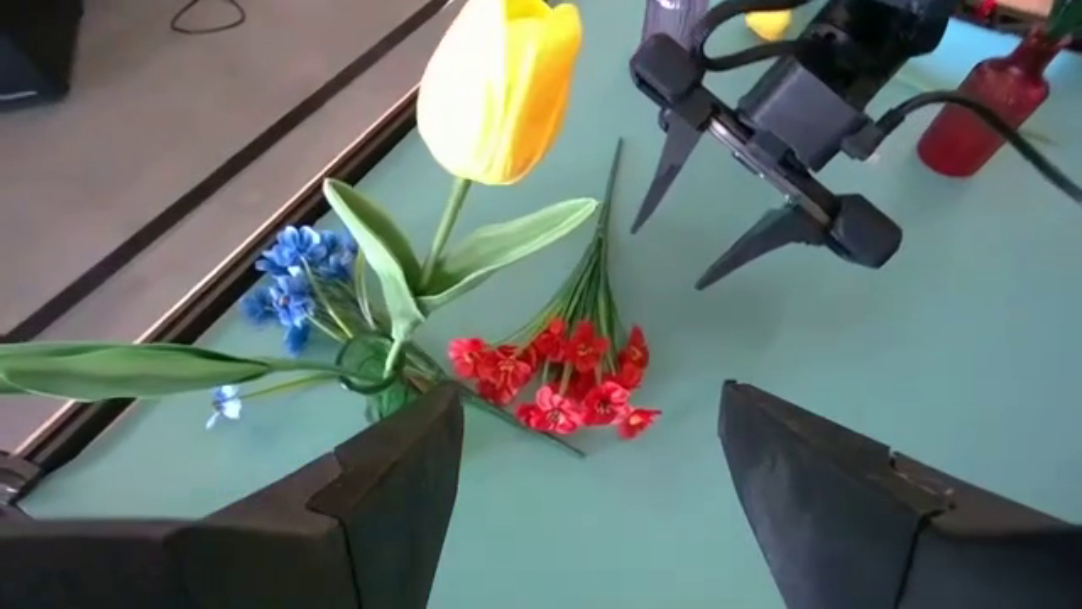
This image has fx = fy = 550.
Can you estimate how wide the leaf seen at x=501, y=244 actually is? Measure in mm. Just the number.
16
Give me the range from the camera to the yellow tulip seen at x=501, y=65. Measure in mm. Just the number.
119
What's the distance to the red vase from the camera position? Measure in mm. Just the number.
438
